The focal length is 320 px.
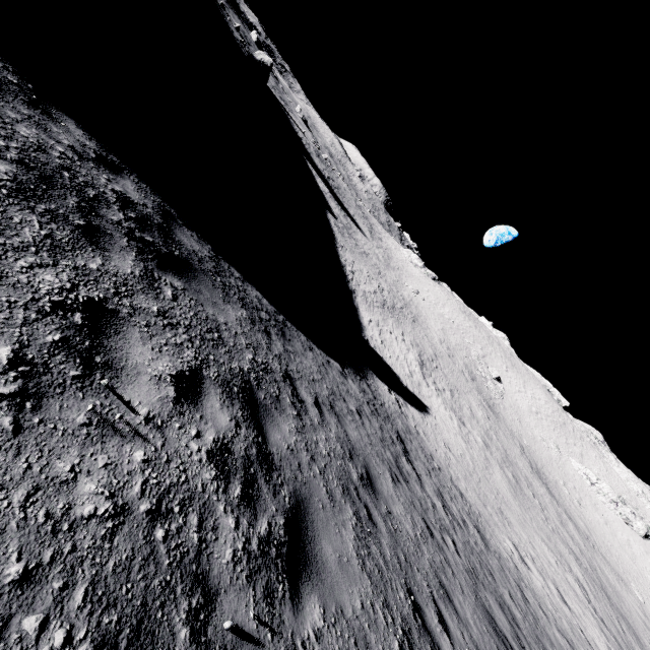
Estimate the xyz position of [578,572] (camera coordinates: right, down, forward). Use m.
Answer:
(19.42, 18.95, 24.91)

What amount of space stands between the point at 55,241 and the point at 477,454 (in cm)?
3294

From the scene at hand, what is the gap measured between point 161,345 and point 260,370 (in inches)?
87.5

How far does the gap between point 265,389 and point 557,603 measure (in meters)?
21.3

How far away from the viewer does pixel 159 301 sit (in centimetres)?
396

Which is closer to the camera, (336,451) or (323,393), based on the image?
(336,451)

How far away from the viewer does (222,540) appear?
2.53m

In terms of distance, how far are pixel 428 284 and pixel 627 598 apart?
2307 inches

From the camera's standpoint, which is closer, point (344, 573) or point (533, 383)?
point (344, 573)

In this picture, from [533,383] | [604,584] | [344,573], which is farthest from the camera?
[533,383]

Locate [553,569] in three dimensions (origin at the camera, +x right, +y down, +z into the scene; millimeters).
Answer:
(14535, 15571, 20719)

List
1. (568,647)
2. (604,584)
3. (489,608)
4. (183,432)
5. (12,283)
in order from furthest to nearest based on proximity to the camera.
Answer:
(604,584) > (568,647) > (489,608) > (183,432) > (12,283)

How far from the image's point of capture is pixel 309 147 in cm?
6906

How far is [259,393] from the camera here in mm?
4828

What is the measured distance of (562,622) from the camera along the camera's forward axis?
14.6m

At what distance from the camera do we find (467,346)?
61.9 m

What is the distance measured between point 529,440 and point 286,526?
200ft

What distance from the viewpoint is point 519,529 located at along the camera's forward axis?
21953 mm

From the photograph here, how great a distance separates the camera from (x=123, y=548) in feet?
6.18

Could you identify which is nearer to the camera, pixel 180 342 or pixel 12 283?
pixel 12 283

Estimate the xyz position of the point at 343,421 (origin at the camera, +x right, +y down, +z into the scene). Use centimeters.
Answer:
(48, 250, 838)

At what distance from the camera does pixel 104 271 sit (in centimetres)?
338

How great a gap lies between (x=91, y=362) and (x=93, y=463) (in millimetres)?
834
